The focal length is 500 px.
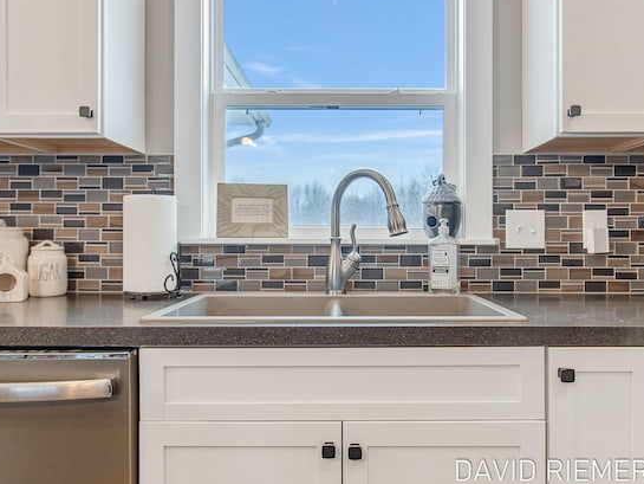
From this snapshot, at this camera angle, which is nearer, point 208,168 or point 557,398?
point 557,398

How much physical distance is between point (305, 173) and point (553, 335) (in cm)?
104

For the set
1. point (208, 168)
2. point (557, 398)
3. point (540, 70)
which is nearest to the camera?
point (557, 398)

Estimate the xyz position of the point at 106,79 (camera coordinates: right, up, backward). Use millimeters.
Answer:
(-618, 467, -1465)

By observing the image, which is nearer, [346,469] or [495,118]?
[346,469]

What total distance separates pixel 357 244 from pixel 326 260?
12 centimetres

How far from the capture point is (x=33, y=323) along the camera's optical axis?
1136 millimetres

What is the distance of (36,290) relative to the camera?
5.26 feet

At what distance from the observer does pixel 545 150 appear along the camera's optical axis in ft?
5.39

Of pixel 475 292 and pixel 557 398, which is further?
pixel 475 292

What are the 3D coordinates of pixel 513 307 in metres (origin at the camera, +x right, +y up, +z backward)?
(0.53, -0.18, -1.37)

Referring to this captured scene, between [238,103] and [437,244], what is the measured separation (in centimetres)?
87

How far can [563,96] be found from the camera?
138 centimetres

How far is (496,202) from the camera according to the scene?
1.68 m

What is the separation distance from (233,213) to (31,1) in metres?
0.83

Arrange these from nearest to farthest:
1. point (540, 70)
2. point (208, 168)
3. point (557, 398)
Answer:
point (557, 398) → point (540, 70) → point (208, 168)

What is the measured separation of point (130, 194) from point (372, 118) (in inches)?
34.6

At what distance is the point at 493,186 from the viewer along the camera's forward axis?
5.52 feet

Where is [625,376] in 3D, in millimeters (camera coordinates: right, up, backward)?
(661, -293, -1069)

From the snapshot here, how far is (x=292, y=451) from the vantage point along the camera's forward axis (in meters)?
1.10

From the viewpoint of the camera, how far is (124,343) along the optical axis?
111 centimetres

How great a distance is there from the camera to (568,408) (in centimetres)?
108

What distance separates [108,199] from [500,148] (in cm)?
134
